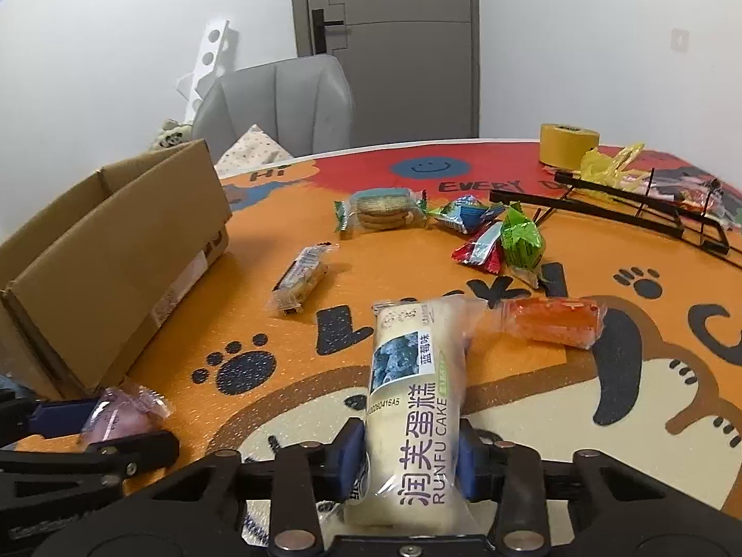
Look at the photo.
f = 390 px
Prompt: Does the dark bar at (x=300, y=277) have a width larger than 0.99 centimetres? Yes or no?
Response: yes

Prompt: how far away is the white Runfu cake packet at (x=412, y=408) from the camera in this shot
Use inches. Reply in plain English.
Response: The camera sees the white Runfu cake packet at (x=412, y=408) at a depth of 5 inches.

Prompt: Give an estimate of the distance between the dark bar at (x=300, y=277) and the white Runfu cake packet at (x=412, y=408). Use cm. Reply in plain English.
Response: The direct distance between the dark bar at (x=300, y=277) and the white Runfu cake packet at (x=412, y=408) works out to 14 centimetres.

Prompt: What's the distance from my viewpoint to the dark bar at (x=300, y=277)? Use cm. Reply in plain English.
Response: Looking through the camera, the dark bar at (x=300, y=277) is about 24 centimetres away.

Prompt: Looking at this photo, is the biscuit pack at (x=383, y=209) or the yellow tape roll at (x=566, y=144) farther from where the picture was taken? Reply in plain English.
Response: Depth comparison of the biscuit pack at (x=383, y=209) and the yellow tape roll at (x=566, y=144): the farther is the yellow tape roll.

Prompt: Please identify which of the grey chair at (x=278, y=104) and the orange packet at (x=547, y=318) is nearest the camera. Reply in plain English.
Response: Between the grey chair at (x=278, y=104) and the orange packet at (x=547, y=318), the lens is nearest to the orange packet.

